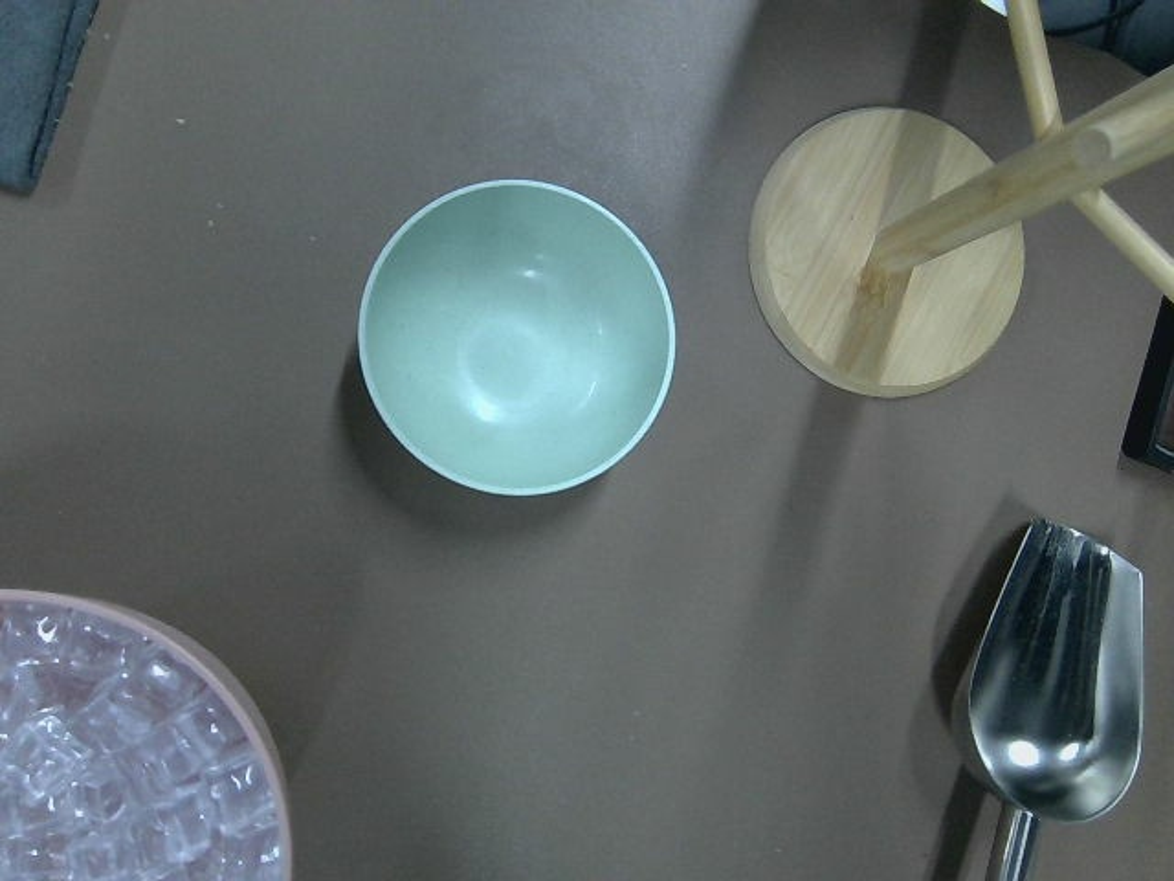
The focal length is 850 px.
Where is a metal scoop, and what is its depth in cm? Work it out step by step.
Position in the image: (1050, 692)
Opposite edges: (1047, 522), (1047, 817)
Apparent size = 817 - 522 = 295 px
Actual size ≈ 14.4 cm
Depth = focal length · actual size / apparent size = 850 · 14.4 / 295 = 41.5 cm
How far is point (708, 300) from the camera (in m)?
0.431
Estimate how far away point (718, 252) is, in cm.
43.3
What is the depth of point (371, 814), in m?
0.395
